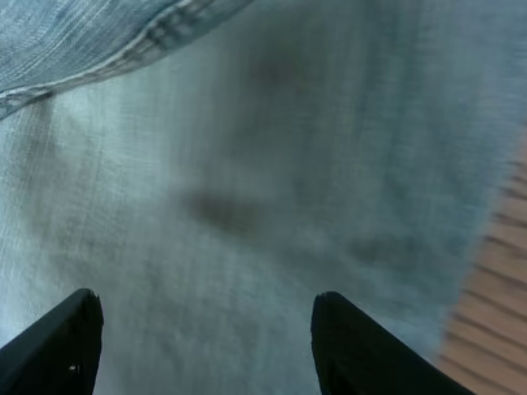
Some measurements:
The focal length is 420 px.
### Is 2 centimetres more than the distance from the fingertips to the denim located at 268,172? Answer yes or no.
No

